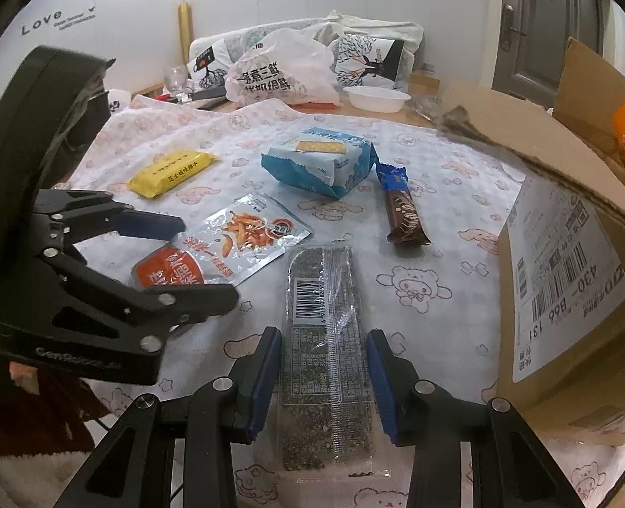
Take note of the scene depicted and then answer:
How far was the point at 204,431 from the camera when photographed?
0.05m

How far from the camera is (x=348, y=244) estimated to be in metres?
0.18

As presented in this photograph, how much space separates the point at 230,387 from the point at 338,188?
169 millimetres

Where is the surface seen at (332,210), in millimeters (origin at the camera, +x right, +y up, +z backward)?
(16, 35, -208)

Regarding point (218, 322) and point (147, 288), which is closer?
point (147, 288)

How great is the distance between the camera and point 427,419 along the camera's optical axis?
0.193 ft

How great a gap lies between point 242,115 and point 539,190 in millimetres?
403

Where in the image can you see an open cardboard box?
(580,277)

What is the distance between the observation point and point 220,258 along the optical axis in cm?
17.1

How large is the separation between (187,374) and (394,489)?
0.368 ft

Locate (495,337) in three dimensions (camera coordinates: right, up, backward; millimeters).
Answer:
(105, -47, -120)

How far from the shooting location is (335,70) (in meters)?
1.28

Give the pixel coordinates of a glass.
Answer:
[175, 78]

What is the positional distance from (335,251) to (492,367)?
0.386 ft

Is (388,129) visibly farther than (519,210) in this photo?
Yes

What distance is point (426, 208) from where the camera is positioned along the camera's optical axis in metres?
0.21

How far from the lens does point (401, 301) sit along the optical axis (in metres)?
0.14

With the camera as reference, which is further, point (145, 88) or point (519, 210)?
point (145, 88)

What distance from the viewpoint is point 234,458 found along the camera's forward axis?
8.5 cm
